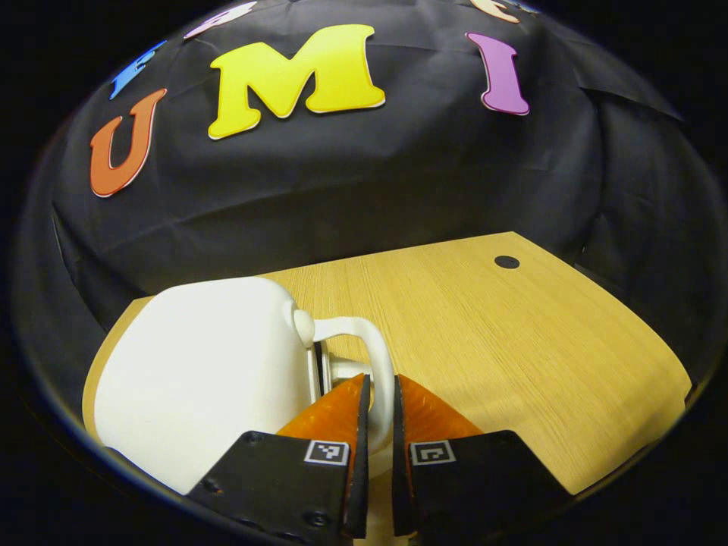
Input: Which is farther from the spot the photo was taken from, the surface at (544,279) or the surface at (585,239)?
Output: The surface at (585,239).
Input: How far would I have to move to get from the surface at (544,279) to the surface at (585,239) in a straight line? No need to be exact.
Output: 460mm.
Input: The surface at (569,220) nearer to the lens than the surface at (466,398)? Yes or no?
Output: No.
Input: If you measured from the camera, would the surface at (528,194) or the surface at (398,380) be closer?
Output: The surface at (398,380).
